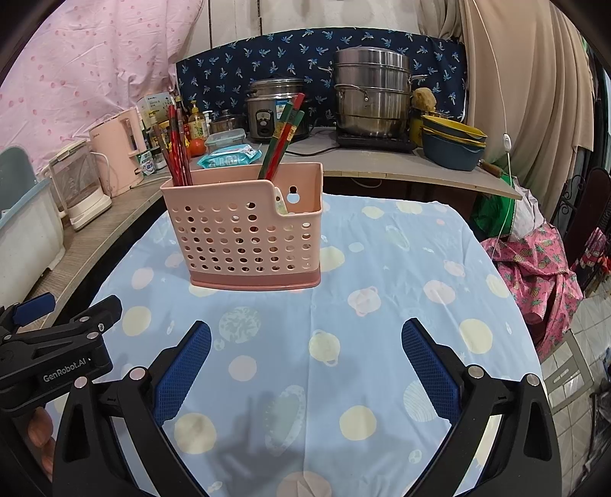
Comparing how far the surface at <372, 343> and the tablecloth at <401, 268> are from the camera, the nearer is the surface at <372, 343>.
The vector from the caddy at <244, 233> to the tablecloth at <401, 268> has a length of twenty-two centimetres.
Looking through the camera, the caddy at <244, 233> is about twenty-five centimetres away.
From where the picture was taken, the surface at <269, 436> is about seventeen centimetres away.
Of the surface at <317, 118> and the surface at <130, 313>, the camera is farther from the surface at <317, 118>.
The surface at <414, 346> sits nine centimetres from the camera.
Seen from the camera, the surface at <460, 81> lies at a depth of sixty-six centimetres.
